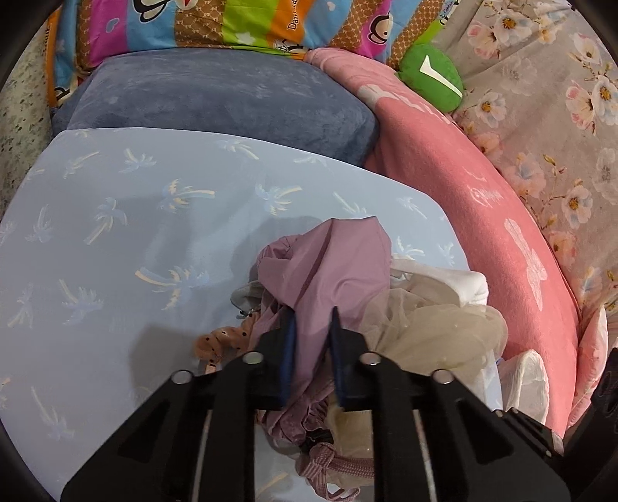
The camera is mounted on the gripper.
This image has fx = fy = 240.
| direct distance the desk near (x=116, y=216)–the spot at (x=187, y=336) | 125mm. |
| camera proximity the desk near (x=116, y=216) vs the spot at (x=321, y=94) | The desk near (x=116, y=216). |
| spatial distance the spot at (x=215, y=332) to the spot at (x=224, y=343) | 9mm. |
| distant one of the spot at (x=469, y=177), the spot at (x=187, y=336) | The spot at (x=469, y=177). |
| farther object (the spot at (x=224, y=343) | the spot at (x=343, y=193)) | The spot at (x=343, y=193). |
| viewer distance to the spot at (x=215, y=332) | 134mm. |
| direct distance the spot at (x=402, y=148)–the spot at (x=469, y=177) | 175mm. |
